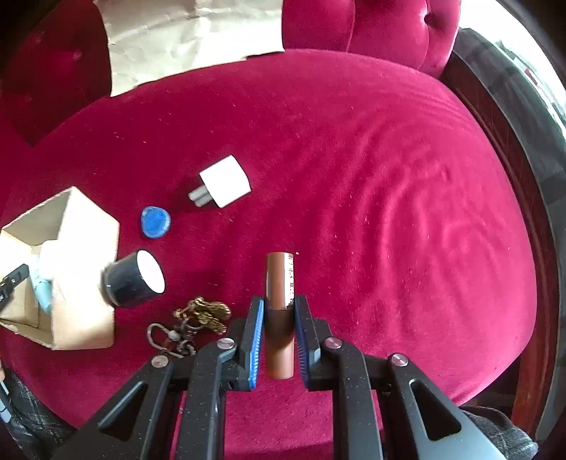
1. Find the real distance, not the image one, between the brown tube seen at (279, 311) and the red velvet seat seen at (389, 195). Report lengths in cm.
14.9
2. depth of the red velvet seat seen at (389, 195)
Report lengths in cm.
17.9
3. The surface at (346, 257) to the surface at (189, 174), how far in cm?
15.3
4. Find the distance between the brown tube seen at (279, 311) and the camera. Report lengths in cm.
10.6
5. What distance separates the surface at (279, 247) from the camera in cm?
16.3
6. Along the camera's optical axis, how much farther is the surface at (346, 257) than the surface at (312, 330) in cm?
8.0
